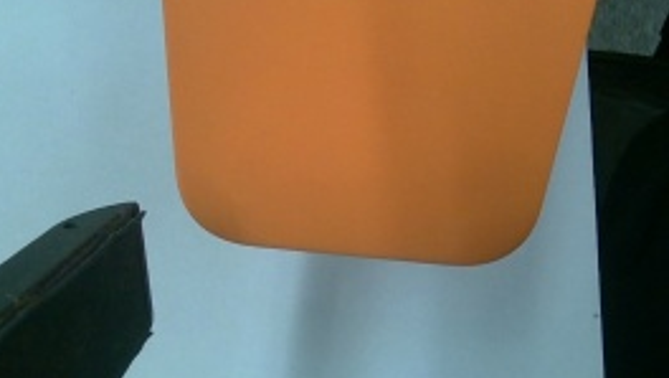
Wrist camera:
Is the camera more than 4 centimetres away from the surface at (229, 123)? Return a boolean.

true

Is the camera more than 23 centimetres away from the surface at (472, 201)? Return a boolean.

false

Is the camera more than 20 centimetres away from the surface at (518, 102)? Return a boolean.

false

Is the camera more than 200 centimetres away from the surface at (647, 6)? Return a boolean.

false

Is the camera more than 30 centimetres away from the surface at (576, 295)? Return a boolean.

false

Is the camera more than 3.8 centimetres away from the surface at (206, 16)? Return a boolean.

true

